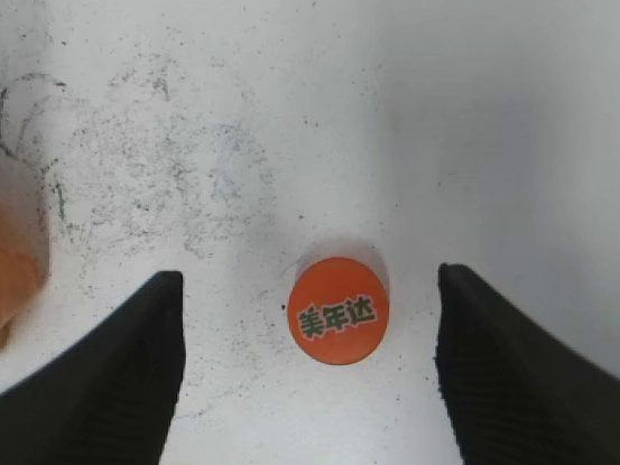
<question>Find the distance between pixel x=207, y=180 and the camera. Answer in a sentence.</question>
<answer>Pixel x=207, y=180 is at a depth of 170 mm.</answer>
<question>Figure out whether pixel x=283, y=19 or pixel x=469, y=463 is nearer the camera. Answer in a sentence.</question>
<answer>Between pixel x=469, y=463 and pixel x=283, y=19, the one that comes first in depth is pixel x=469, y=463.</answer>
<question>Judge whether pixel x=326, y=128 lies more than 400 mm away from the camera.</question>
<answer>No</answer>
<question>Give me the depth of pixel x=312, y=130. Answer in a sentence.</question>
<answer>The depth at pixel x=312, y=130 is 163 mm.</answer>
